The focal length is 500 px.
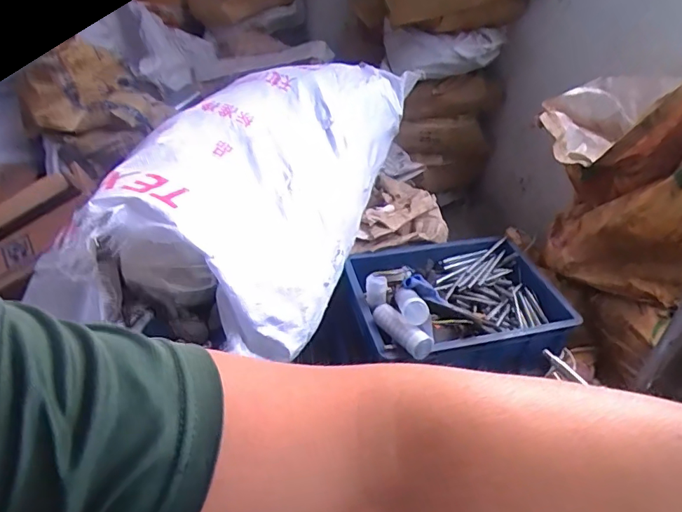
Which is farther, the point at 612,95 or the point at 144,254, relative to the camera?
the point at 612,95

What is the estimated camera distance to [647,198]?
95.4cm

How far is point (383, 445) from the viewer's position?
0.229 meters

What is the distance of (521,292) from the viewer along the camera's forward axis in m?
1.083

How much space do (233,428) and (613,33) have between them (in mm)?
1540

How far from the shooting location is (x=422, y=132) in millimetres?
1654

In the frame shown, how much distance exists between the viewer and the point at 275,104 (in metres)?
0.974

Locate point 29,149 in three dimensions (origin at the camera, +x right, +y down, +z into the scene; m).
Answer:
(-0.917, -0.315, 1.478)

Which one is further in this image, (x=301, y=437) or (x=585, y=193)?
(x=585, y=193)

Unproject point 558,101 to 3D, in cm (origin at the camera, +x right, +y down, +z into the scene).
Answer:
(47.5, -33.7, 109.6)

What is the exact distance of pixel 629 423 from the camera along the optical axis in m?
0.234

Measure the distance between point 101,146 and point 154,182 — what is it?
30.31 inches

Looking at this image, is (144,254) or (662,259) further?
(662,259)

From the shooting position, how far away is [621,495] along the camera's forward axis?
0.701 feet

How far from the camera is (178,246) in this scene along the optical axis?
2.304ft

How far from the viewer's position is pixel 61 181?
47.09 inches

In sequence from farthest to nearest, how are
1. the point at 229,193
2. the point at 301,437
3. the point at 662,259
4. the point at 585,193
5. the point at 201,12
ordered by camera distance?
the point at 201,12 > the point at 585,193 > the point at 662,259 > the point at 229,193 > the point at 301,437

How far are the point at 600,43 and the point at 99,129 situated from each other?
1410 millimetres

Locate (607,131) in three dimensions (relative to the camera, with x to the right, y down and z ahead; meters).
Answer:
(0.592, -0.276, 1.117)

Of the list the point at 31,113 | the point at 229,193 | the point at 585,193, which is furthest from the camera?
the point at 31,113

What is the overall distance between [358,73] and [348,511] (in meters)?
1.037

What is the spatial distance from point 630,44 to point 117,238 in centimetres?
130.6

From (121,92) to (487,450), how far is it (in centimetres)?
144.5
